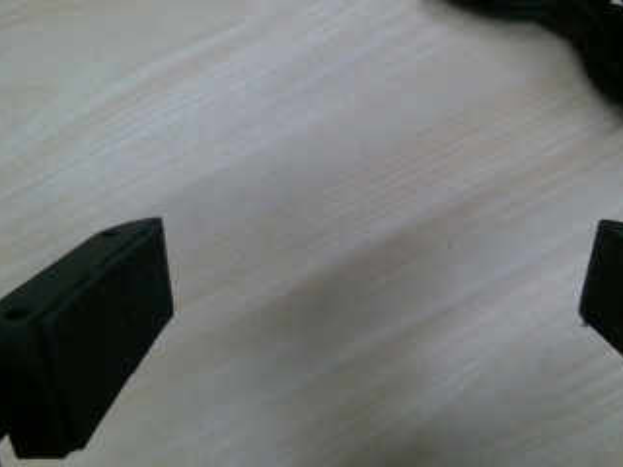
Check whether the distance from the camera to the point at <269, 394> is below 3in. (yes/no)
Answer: No.
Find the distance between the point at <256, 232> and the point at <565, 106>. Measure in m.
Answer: That's roughly 0.119m.
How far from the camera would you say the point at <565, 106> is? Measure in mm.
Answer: It's roughly 144mm from the lens.
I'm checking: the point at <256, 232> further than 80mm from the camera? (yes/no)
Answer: Yes.
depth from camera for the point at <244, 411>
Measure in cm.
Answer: Roughly 14.3cm from the viewpoint.
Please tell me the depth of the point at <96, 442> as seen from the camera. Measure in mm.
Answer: About 145mm from the camera.
